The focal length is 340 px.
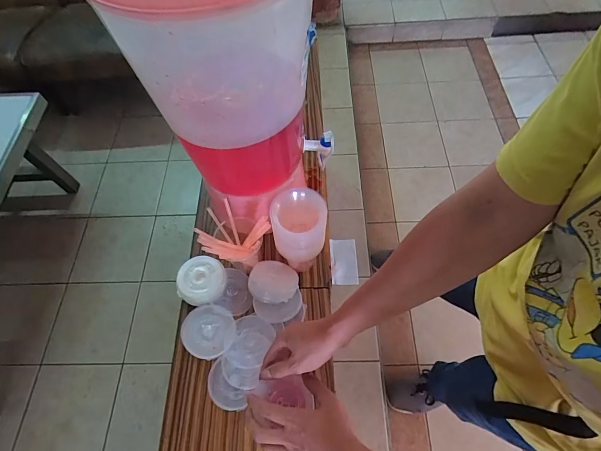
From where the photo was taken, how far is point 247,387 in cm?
58.0

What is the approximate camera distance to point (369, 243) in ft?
4.683

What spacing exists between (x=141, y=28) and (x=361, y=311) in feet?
1.324

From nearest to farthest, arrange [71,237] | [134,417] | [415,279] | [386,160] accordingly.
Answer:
1. [415,279]
2. [134,417]
3. [71,237]
4. [386,160]

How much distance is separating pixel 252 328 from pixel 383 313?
273mm

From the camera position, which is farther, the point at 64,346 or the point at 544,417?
the point at 64,346

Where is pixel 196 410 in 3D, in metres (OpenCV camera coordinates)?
(-0.181, 0.323, 0.598)

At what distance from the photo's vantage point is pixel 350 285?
125.9 centimetres

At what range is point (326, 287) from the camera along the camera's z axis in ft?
2.240

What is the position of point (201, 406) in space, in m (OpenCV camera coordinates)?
(-0.173, 0.317, 0.601)

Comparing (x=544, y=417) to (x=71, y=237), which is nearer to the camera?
(x=544, y=417)

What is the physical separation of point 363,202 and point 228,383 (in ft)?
3.545

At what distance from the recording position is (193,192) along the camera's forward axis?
167.0 cm

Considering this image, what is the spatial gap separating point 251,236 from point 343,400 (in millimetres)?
767

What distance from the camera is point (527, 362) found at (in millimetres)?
452

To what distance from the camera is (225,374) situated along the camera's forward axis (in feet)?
1.969

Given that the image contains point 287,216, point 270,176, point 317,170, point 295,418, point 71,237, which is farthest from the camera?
point 71,237

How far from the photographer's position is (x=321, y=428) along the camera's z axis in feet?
1.464

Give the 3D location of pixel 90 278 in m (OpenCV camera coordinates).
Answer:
(-0.852, 0.214, 1.395)

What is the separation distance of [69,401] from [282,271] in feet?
3.381

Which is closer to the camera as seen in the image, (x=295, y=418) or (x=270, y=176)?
(x=295, y=418)

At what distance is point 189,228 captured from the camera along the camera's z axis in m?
1.423

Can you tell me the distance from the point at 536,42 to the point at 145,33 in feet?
8.216
